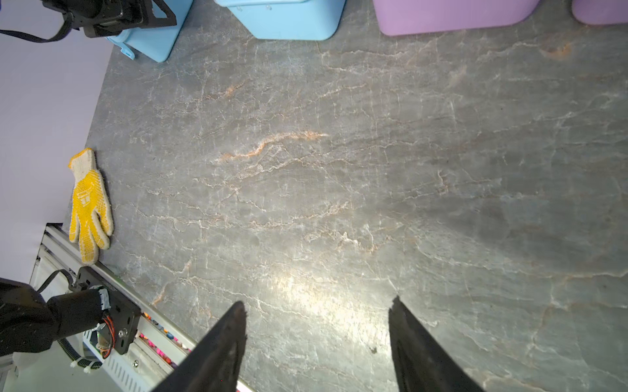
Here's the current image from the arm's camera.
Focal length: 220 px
* **viewer distance to point [154, 225] (centimetres):** 37.3
* **point [320, 260] depth (from camera) (centimetres):** 25.3
* **point [543, 162] distance from point [149, 121] (centimetres):** 56.9
* **estimated depth of point [543, 162] (centimetres):** 18.8
* **viewer distance to point [425, 338] (centimetres):** 7.4
* **point [149, 121] camera distance (centimetres):** 41.8
* **camera depth of point [199, 292] (centimetres):** 31.6
* **direct distance point [154, 225]–point [425, 338] (centimetres):** 42.9
